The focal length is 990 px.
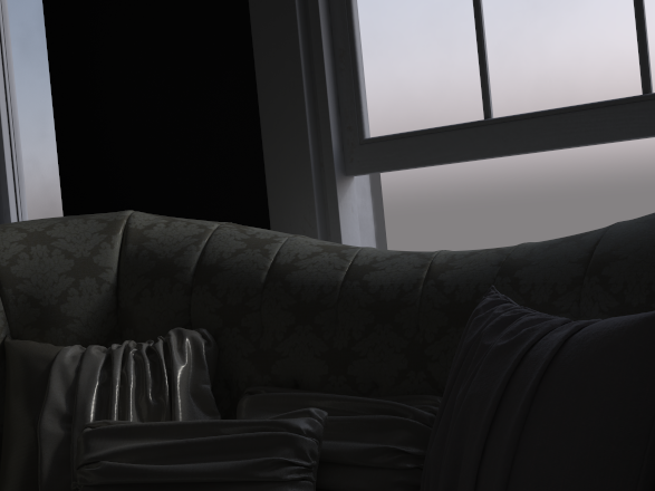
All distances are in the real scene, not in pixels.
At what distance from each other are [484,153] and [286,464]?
1.16 meters

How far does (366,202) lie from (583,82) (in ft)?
3.08

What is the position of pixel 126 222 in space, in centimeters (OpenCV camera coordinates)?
(-53, -6, 261)

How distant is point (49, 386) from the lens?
2204 millimetres

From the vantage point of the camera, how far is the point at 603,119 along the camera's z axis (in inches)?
97.6

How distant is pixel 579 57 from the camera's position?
253 centimetres

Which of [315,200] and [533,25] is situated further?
[315,200]

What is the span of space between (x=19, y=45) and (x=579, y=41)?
2.79 meters

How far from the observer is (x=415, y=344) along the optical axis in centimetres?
210

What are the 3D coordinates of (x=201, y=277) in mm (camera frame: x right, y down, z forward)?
(-313, 79, 2446)

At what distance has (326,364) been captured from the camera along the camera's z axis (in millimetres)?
2203

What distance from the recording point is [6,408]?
226cm

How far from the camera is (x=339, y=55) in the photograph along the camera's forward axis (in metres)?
2.92

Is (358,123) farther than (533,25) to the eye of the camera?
Yes

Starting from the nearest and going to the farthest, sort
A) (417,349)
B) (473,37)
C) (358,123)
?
(417,349) < (473,37) < (358,123)

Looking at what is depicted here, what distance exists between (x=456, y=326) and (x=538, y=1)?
1.00 meters

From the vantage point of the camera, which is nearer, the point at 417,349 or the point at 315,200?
the point at 417,349

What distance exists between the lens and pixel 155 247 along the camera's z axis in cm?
253

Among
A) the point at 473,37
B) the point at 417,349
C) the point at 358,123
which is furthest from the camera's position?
the point at 358,123

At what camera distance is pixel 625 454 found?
1468 mm

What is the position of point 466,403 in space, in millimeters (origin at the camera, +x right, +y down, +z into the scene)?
(234, 265, 1676)

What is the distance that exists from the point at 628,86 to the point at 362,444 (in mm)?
1159

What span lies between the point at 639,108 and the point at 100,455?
1.50 meters
